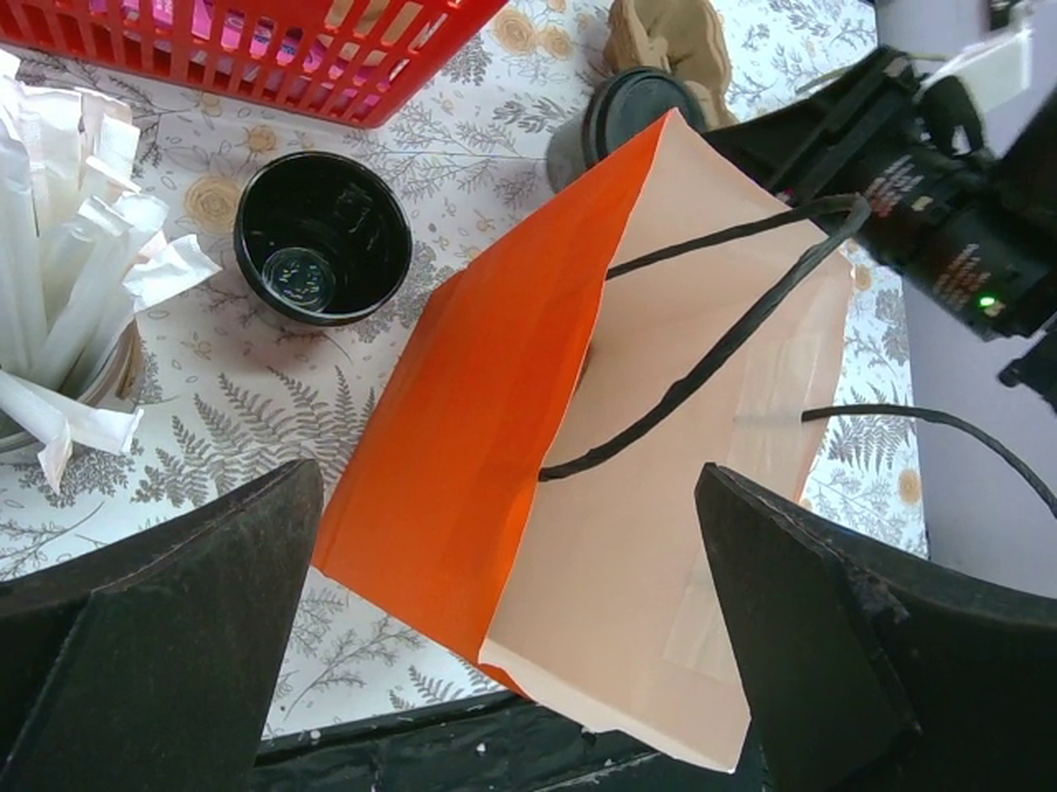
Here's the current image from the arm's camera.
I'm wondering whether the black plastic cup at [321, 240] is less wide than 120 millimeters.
yes
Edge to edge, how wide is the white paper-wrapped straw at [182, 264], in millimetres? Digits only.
14
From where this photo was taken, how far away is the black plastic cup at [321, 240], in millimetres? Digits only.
406
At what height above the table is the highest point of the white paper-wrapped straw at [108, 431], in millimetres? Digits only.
204
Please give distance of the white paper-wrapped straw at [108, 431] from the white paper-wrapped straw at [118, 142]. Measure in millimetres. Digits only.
90
